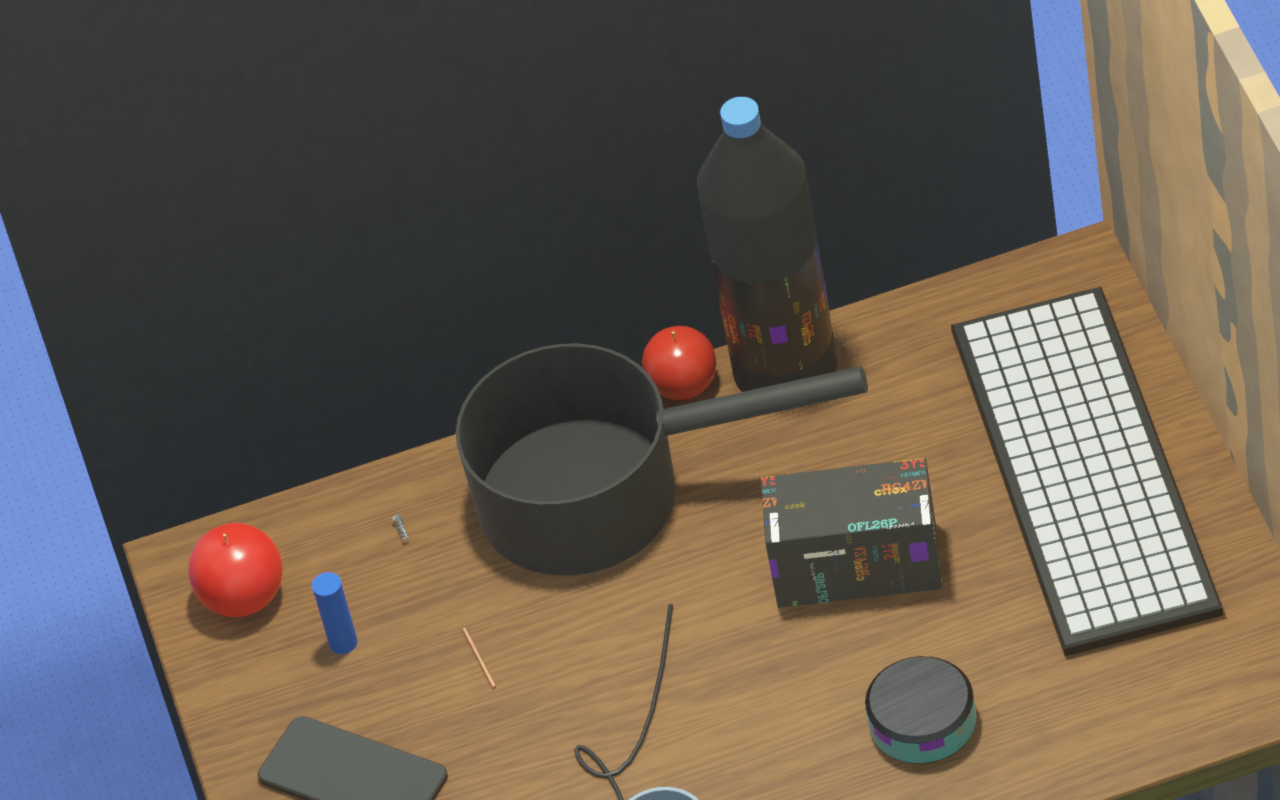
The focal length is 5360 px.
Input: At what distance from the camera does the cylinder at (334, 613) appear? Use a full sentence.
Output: Judging by eye, the cylinder at (334, 613) is 14.1 ft from the camera.
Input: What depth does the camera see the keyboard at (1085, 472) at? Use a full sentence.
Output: The keyboard at (1085, 472) has a depth from the camera of 14.2 ft.
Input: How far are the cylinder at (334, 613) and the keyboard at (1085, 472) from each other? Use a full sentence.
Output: The actual distance between the cylinder at (334, 613) and the keyboard at (1085, 472) is close to 2.0 ft.
